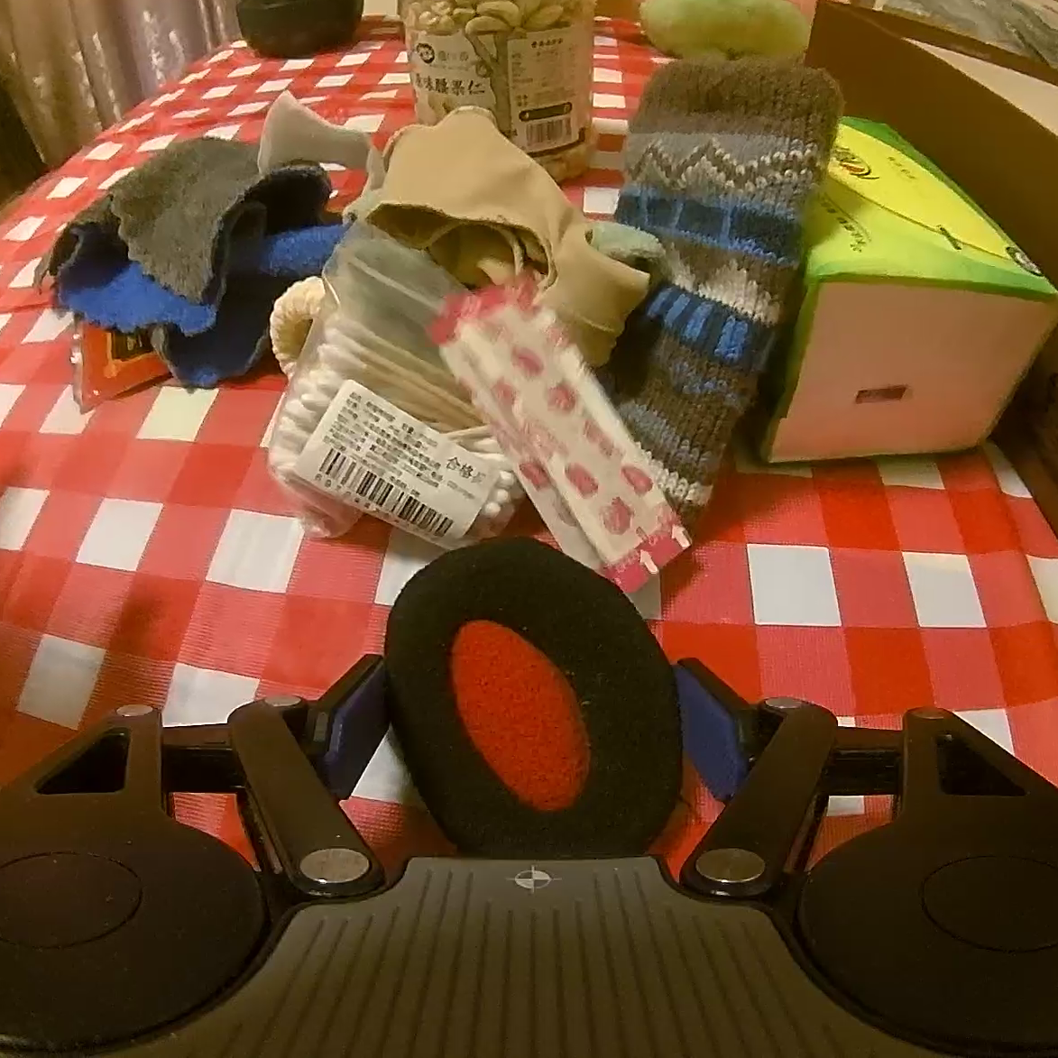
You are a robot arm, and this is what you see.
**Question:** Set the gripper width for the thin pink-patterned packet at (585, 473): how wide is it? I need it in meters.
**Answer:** About 0.030 meters.

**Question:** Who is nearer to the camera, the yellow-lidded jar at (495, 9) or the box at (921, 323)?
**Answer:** Should be the box.

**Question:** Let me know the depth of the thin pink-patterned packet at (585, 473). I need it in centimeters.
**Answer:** The camera is 17.4 centimeters from the thin pink-patterned packet at (585, 473).

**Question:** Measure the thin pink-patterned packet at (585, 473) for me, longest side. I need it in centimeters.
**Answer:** I make the thin pink-patterned packet at (585, 473) about 9.0 centimeters.

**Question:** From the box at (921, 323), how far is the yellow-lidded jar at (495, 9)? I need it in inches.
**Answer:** Best guess: 9.1 inches.

